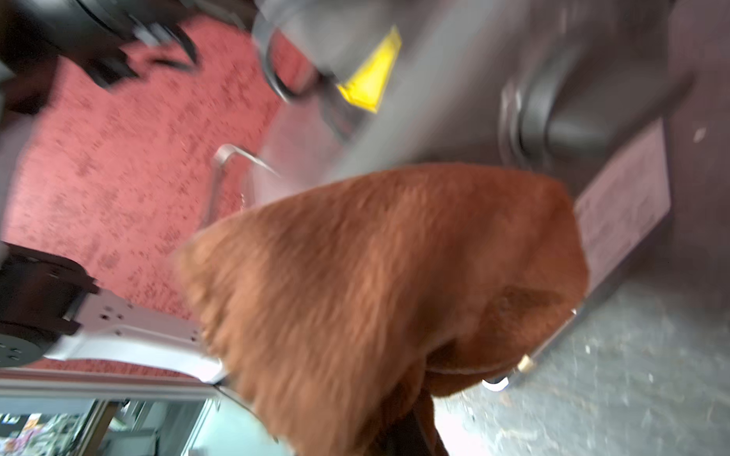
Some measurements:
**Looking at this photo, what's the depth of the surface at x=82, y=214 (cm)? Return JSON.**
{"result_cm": 53.4}

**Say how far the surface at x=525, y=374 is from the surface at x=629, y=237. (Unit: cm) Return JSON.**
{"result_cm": 14.9}

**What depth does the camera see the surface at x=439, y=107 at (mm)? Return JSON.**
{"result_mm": 77}

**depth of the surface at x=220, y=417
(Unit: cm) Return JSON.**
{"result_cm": 67.2}

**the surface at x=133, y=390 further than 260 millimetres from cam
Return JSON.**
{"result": true}

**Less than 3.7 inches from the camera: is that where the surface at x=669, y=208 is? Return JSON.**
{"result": false}

